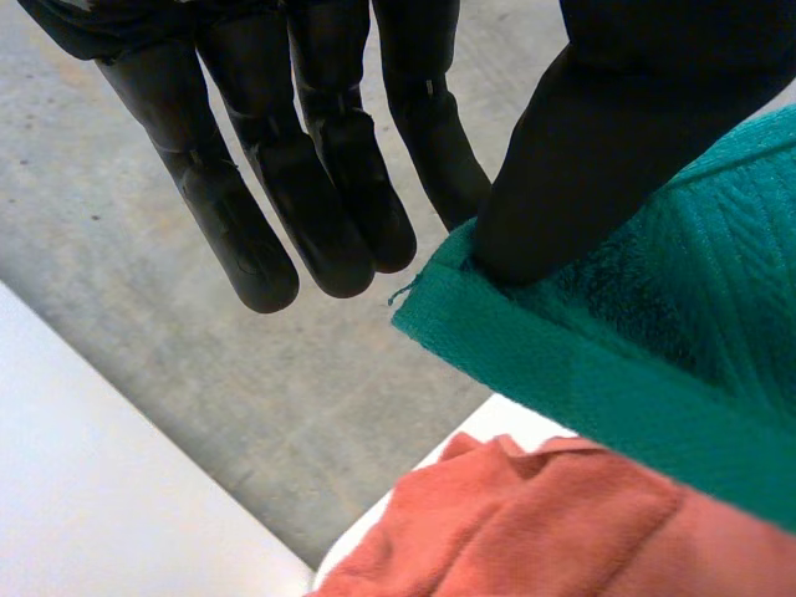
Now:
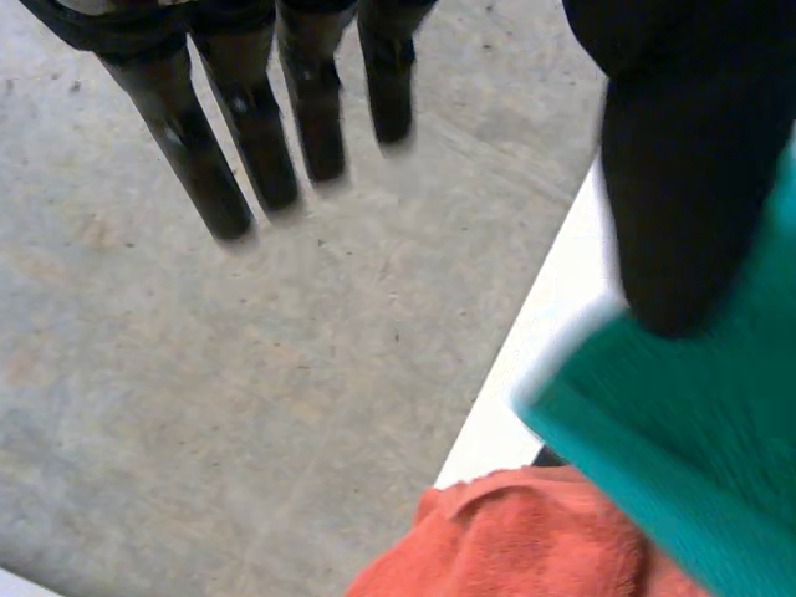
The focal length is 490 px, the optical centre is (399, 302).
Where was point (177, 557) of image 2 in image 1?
[235, 418]
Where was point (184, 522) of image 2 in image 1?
[249, 394]
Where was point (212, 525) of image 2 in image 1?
[270, 403]
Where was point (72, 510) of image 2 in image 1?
[166, 353]
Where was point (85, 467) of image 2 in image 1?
[187, 323]
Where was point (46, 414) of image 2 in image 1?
[170, 271]
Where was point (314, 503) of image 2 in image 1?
[354, 414]
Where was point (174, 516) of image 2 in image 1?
[243, 386]
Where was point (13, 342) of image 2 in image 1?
[162, 204]
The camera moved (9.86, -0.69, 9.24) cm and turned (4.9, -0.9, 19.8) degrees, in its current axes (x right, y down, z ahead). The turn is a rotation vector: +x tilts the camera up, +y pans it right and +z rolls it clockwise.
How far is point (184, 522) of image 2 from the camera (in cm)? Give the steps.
Same point in image 1: (249, 394)
Lens distortion: small
Without the rotation = (249, 394) rotated by (-4.9, 0.9, -19.8) degrees = (302, 482)
Disparity in x = 302 - 184 = 118 px
Pixels from centre = 302 - 399 = -97 px
Depth = (focal length · move right - pixels from centre · move ahead) / disparity = (490 · 9.86 - (-97) · 9.24) / 118 = (4831.4 - (-896.28)) / 118 = 5727.68 / 118 = 48.5 cm
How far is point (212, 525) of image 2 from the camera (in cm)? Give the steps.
Same point in image 1: (270, 403)
Lens distortion: small
Without the rotation = (270, 403) rotated by (-4.9, 0.9, -19.8) degrees = (325, 484)
Disparity in x = 325 - 212 = 113 px
Pixels from centre = 325 - 399 = -74 px
Depth = (focal length · move right - pixels from centre · move ahead) / disparity = (490 · 9.86 - (-74) · 9.24) / 113 = (4831.4 - (-683.76)) / 113 = 5515.16 / 113 = 48.8 cm
